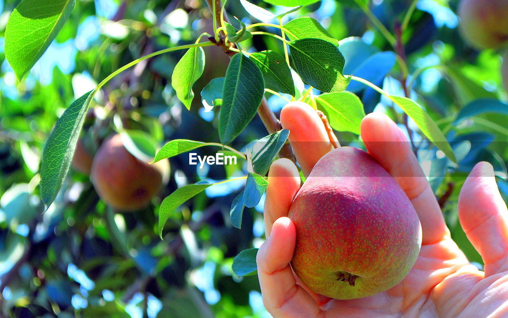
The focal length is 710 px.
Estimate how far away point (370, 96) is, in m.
0.50
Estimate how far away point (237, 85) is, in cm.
33.6
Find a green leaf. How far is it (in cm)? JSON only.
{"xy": [61, 147], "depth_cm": 35.2}
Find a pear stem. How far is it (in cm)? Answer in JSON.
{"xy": [328, 130], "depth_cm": 41.7}
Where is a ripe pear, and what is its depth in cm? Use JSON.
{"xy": [353, 227], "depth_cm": 34.8}
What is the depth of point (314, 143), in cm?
40.8
